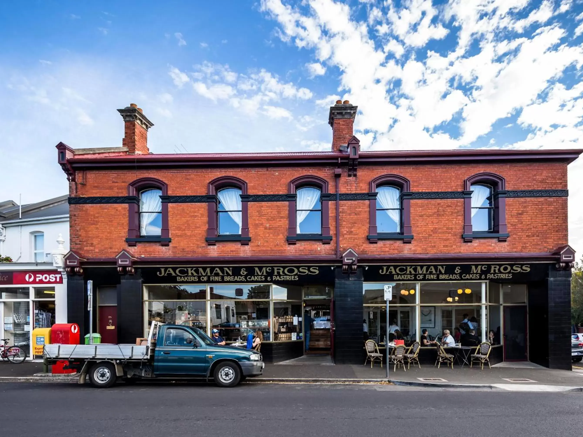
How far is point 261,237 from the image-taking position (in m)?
14.6

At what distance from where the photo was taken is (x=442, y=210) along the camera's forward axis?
14308mm

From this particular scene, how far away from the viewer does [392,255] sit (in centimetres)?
1415

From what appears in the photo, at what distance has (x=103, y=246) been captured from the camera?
1485cm

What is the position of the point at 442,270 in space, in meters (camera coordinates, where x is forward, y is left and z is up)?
(14.18, -5.33, -1.84)

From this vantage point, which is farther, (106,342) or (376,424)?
(106,342)

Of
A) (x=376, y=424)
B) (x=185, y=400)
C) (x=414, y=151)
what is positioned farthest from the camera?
(x=414, y=151)

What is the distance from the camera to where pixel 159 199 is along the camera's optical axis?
15071 mm

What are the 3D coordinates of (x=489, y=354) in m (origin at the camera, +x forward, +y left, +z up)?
(14.17, -6.99, -4.81)

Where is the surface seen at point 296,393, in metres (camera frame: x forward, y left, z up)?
(9.91, -0.12, -4.28)

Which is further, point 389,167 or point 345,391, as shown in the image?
point 389,167

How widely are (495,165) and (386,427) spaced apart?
10.6m

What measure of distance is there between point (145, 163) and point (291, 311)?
25.1 feet

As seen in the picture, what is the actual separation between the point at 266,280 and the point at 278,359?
2.87 m

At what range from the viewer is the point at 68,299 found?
14629 millimetres

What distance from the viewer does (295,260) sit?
14.2 metres

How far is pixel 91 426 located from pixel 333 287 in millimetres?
8946

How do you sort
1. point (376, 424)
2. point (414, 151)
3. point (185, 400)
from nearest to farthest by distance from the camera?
1. point (376, 424)
2. point (185, 400)
3. point (414, 151)

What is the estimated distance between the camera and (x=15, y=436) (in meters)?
6.79

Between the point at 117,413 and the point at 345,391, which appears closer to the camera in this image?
the point at 117,413

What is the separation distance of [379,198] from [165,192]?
7.78 metres

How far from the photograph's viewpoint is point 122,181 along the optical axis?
14970 mm

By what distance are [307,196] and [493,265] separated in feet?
22.7
